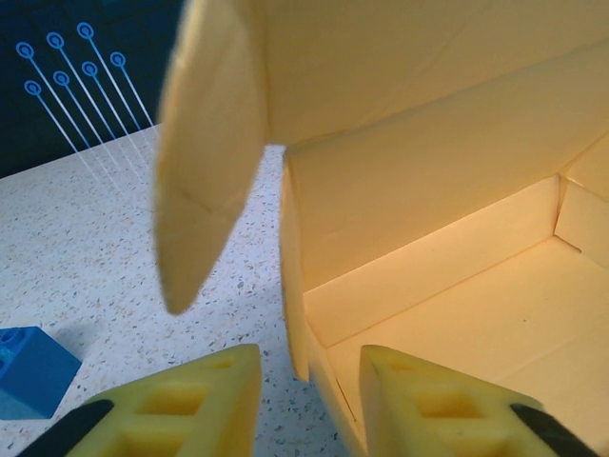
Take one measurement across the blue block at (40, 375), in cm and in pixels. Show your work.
Physical span ≈ 4.5 cm
Edge pixels: (40, 328), (40, 418)
Span in the image = 418 − 328 = 90 px
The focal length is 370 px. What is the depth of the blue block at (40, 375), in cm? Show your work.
Depth = focal length × physical span / span in the image = 370 × 4.5 / 90 = 18.5 cm
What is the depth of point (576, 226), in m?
0.182
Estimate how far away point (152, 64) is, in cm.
47.8
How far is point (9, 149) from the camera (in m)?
0.494
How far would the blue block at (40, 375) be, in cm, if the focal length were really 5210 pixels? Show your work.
Depth = focal length × physical span / span in the image = 5210 × 4.5 / 90 = 260.5 cm
